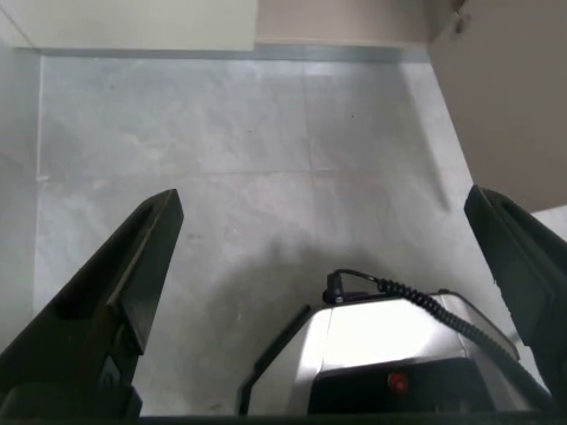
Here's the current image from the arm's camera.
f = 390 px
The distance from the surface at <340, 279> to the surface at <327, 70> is 0.539 m.
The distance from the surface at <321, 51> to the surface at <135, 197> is 0.490 m.
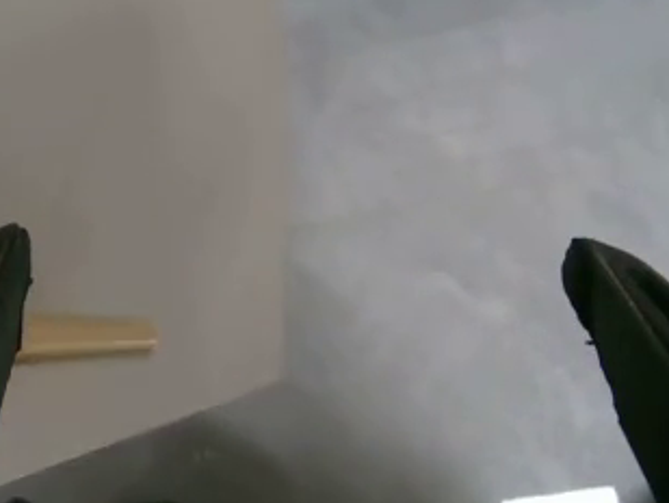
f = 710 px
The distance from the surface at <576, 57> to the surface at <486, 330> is 0.312 m.
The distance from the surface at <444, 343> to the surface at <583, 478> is 0.193 m.
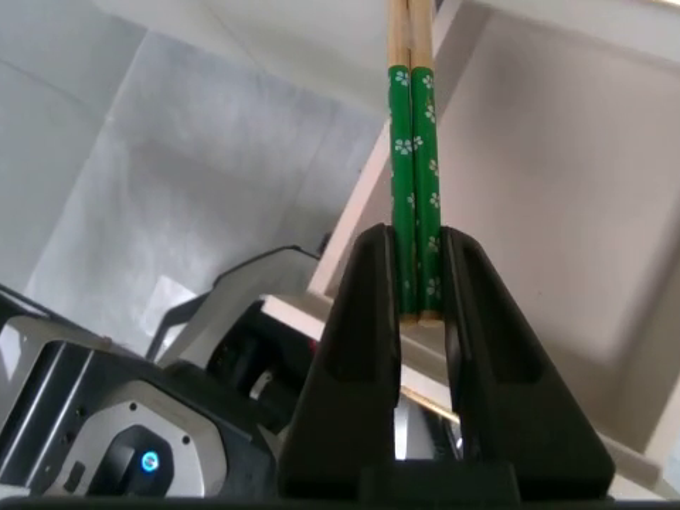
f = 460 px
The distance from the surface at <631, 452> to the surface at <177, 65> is 1.202 m.
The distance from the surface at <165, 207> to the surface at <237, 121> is 0.273 m.
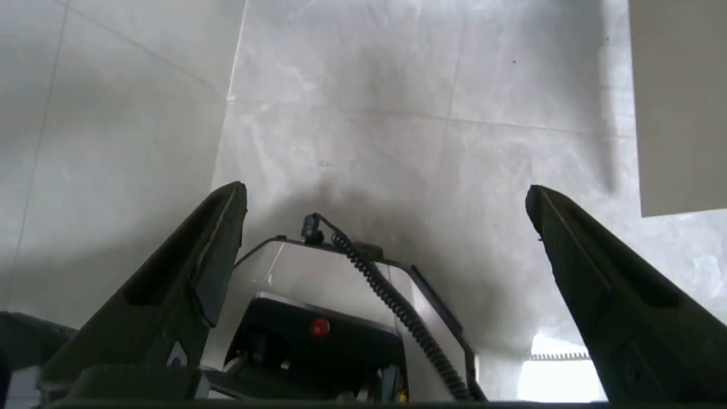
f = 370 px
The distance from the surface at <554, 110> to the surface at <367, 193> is 0.416 m.
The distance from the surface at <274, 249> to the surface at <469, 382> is 0.352 m.
